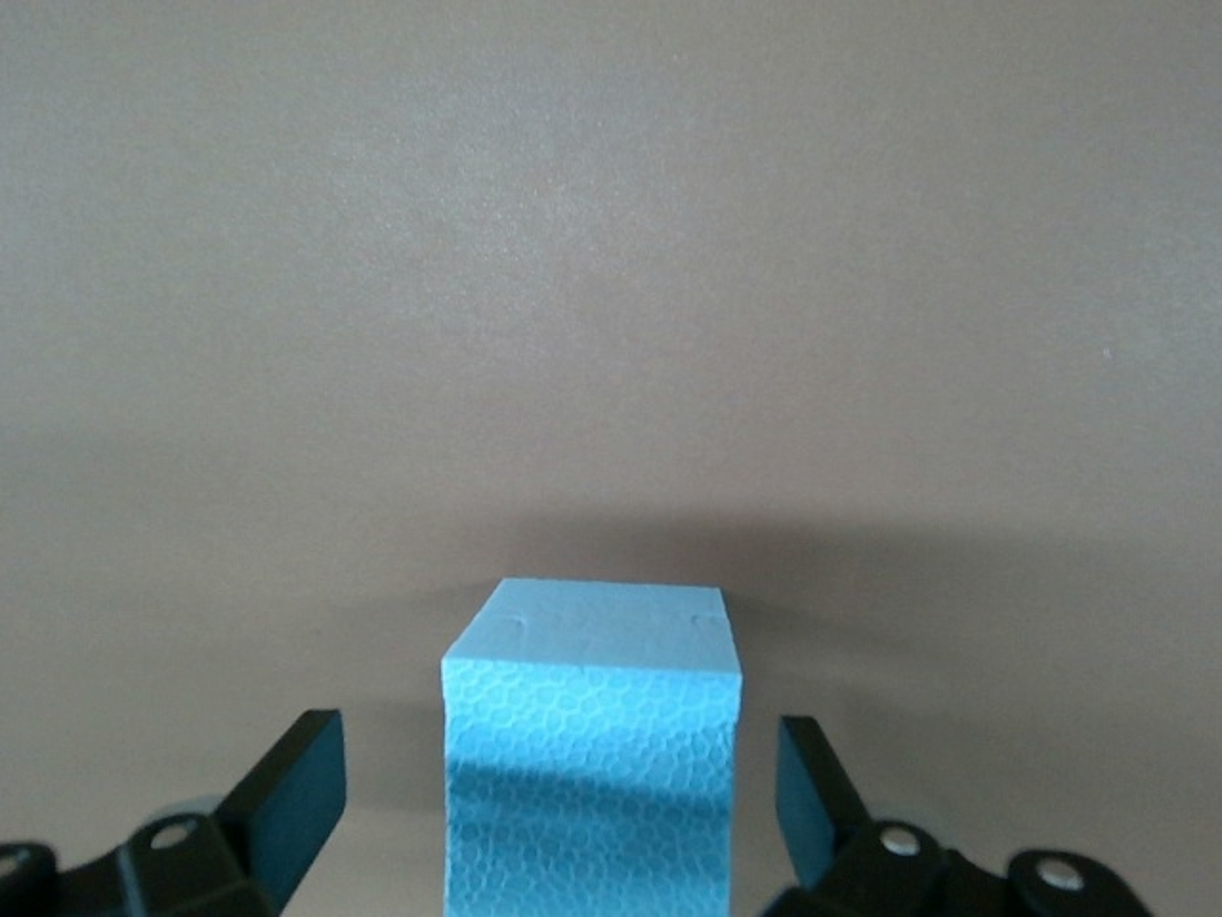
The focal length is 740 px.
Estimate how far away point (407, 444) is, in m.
0.199
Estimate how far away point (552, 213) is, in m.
0.191
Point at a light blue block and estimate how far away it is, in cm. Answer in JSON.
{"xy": [592, 692], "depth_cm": 13.8}
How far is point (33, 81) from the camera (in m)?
0.194
